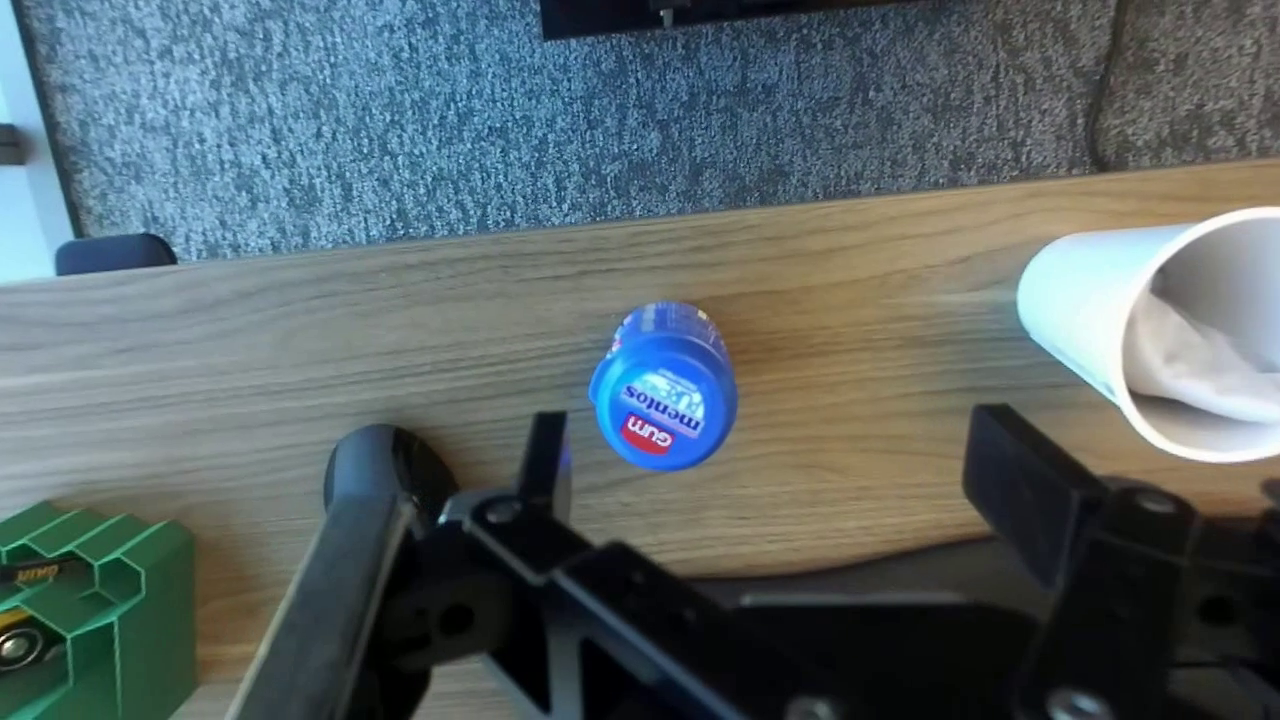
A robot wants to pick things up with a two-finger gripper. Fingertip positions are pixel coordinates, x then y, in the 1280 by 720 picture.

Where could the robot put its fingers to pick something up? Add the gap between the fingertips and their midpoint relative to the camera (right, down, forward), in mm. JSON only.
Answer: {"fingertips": [[573, 374], [758, 399]], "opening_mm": 78, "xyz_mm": [11, 11, 305]}

